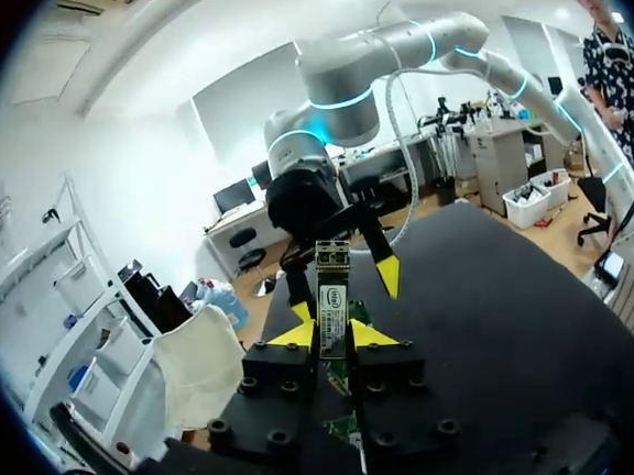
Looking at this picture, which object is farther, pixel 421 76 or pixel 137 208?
pixel 421 76

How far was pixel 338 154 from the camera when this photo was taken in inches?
108.59

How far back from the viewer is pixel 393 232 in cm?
70.3

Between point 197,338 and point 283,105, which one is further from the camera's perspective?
point 283,105

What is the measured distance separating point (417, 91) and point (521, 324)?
3.136 metres

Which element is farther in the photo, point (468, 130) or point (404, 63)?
point (468, 130)

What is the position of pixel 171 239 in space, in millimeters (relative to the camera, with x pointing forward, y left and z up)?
(2162, 1590, -22)

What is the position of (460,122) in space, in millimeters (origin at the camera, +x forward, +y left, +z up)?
(1632, -1301, 1061)

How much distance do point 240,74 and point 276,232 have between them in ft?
7.694

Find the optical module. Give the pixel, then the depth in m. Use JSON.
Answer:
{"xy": [331, 302], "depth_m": 0.100}

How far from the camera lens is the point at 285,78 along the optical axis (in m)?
2.466

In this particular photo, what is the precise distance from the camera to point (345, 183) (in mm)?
2496

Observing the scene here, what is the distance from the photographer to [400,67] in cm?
27.3

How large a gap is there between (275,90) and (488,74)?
2838 millimetres

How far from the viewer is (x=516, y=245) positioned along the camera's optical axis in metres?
0.382

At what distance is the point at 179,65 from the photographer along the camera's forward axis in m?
1.967

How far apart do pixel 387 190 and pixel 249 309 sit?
2.073 m

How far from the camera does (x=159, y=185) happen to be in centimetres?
216.9
